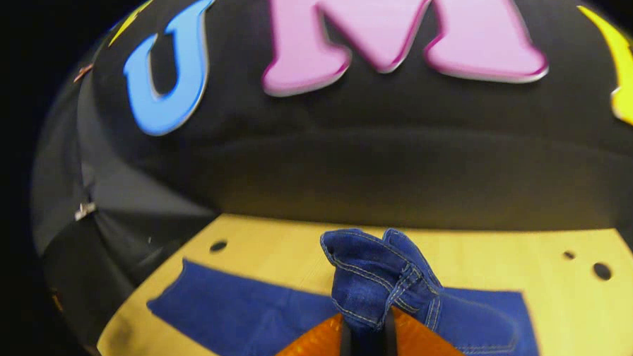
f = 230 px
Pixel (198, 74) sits twenty-two inches from the camera.
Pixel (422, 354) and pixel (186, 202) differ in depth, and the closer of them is pixel (422, 354).
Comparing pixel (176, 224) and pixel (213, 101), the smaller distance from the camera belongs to pixel (213, 101).
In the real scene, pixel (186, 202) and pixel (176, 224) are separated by six inches, point to point.
